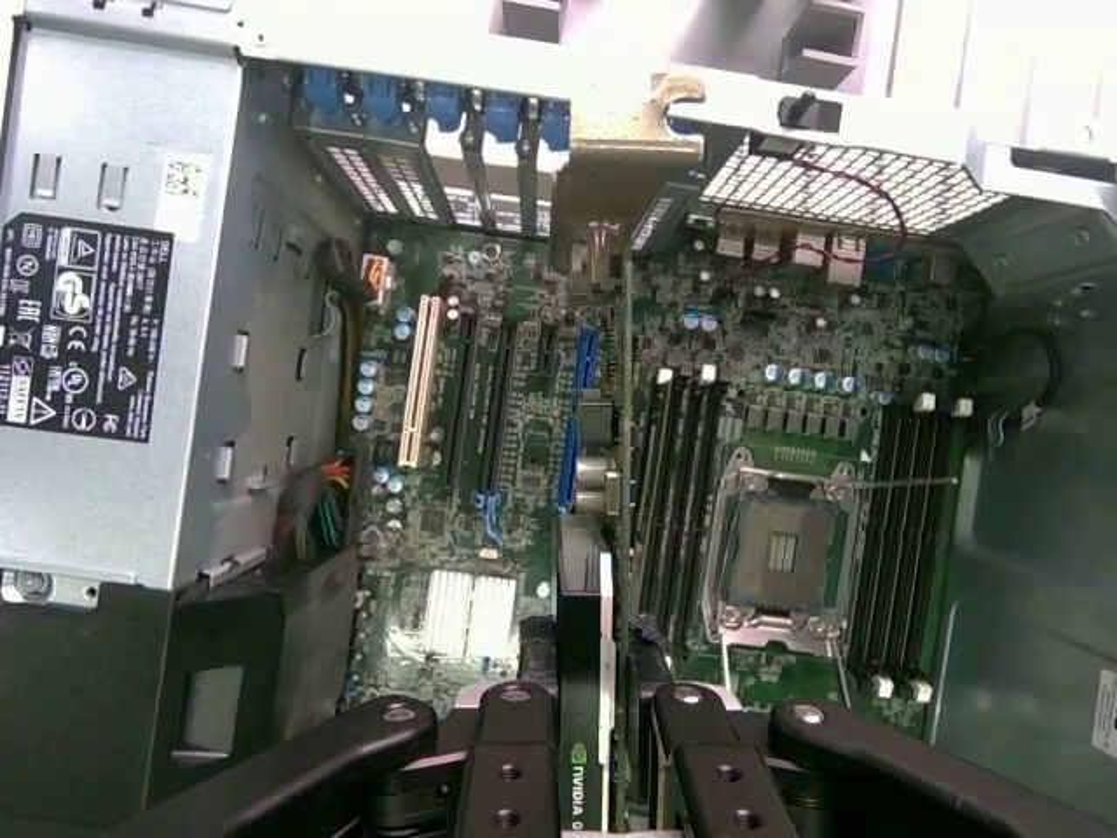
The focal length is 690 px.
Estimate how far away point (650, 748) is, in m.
0.107
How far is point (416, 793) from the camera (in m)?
0.095
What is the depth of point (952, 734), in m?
0.345
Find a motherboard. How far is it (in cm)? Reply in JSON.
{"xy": [793, 379], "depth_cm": 35.5}
